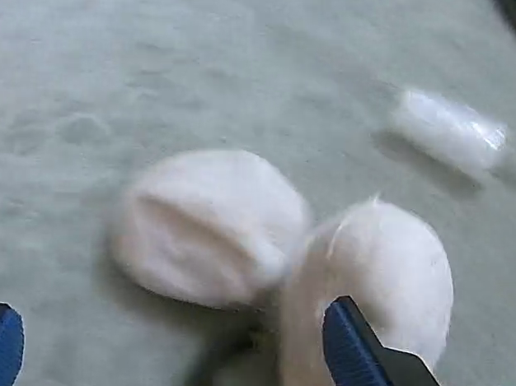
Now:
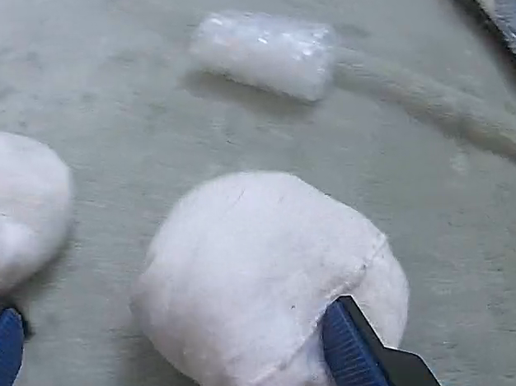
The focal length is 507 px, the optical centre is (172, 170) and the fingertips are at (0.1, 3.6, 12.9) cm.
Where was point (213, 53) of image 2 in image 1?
[411, 123]
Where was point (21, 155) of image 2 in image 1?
[278, 183]
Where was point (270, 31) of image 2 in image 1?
[462, 118]
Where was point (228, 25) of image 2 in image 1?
[428, 102]
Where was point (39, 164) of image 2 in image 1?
[290, 194]
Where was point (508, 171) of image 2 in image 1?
out of view
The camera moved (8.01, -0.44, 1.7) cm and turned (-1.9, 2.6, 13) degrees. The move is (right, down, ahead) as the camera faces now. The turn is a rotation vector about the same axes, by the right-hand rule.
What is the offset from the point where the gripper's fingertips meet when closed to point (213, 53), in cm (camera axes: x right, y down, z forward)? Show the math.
Same point in image 1: (411, 123)
Lens distortion: too large to triangulate
Depth by eye ≈ 22.0 cm
Right of the camera = (x - centre x) × depth / focal length = (213 - 172) × 22.0 / 507 = 1.8 cm
Down from the camera = (y - centre y) × depth / focal length = (53 - 170) × 22.0 / 507 = -5.1 cm
From the fingertips = (right, down, depth) - fingertips = (1.8, -5.1, 22.0) - (0.1, 3.6, 12.9) = (1.7, -8.7, 9.1) cm
Between the fingers? no
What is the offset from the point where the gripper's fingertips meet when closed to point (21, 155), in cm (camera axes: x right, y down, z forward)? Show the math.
Same point in image 1: (278, 183)
Lens distortion: small
Corrected for the turn = (278, 183) rotated by (1.9, -2.6, -13) degrees = (253, 145)
Disparity in x = 253 - 21 = 232 px
Pixels from centre = 253 - 172 = 81 px
Depth = (focal length × move right - pixels from centre × move ahead) / disparity = (507 × 8.01 - 81 × 1.7) / 232 = (4061.07 - 137.7) / 232 = 3923.37 / 232 = 16.9 cm
Right of the camera ≈ -5.2 cm
Down from the camera ≈ -0.5 cm
From the fingertips = (right, down, depth) - fingertips = (-5.2, -0.5, 16.9) - (0.1, 3.6, 12.9) = (-5.3, -4.1, 4.0) cm
Between the fingers? no
